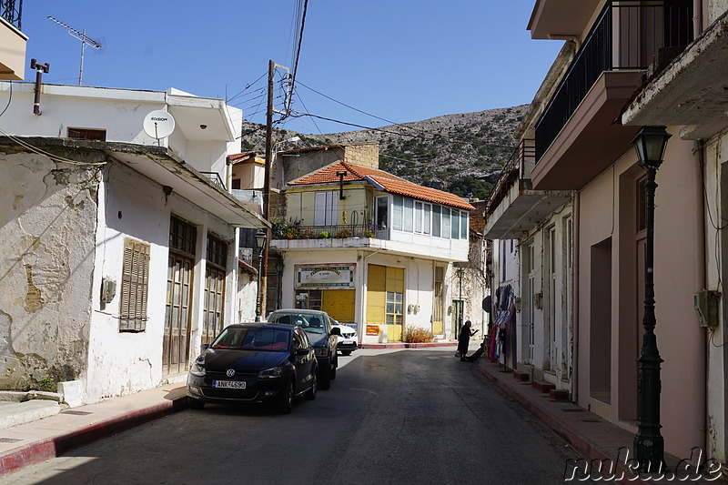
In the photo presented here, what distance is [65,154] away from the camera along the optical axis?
11.6 m

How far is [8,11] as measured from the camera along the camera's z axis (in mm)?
13219

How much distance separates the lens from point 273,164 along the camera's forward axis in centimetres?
4825

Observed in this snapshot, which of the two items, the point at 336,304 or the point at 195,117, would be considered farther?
the point at 336,304

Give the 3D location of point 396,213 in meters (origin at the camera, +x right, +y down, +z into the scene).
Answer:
(1.91, -1.72, 41.94)

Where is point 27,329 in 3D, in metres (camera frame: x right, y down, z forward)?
(-5.39, 1.40, 11.36)

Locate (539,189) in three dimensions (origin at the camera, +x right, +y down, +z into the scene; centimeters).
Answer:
(361, -109, 1461)

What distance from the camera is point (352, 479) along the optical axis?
23.9ft

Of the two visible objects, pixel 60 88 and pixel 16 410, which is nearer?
pixel 16 410

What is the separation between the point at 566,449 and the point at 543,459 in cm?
108

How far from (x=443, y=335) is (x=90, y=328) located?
36.7m

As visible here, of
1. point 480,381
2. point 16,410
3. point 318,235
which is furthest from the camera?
point 318,235

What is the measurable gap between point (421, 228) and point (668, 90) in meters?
36.6

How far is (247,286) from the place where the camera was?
1005 inches

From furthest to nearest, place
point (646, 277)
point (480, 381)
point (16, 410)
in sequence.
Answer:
point (480, 381), point (16, 410), point (646, 277)

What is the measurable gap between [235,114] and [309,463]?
72.8ft

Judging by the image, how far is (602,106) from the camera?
370 inches

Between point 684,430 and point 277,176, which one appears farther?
point 277,176

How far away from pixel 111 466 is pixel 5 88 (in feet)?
61.3

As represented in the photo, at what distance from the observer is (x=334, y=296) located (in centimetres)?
4262

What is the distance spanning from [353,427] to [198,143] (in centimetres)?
1574

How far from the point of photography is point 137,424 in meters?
10.7

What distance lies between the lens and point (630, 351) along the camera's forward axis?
11484 mm
